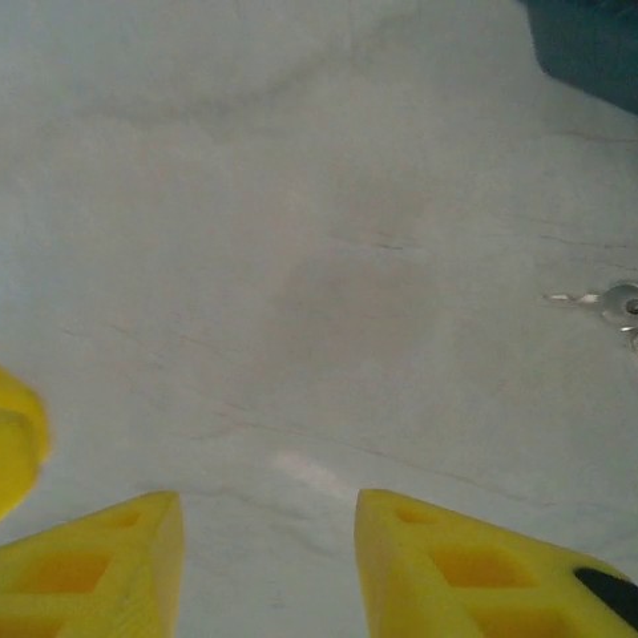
[INFO] the key at (629, 313) side-to-side offset: Right by 11.1 centimetres
[INFO] camera range to the key at (629, 313): 15.7 centimetres
[INFO] gripper-frame up/down to the key at (629, 313): Up by 0.5 centimetres
